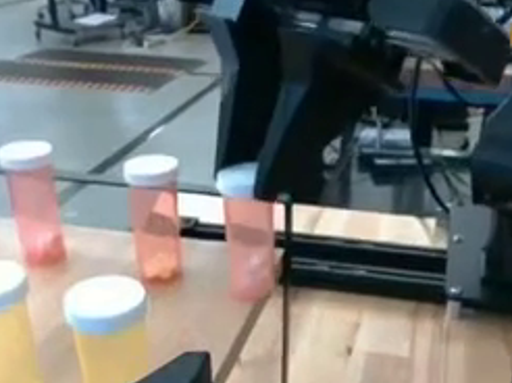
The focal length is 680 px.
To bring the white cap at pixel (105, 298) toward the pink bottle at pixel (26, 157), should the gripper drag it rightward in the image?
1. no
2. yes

1. no

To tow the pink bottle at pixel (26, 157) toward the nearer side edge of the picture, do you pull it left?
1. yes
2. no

1. yes

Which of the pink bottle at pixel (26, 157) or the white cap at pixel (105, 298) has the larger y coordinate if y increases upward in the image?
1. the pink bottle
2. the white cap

1. the pink bottle

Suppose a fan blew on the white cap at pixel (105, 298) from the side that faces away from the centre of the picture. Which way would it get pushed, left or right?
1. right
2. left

1. right

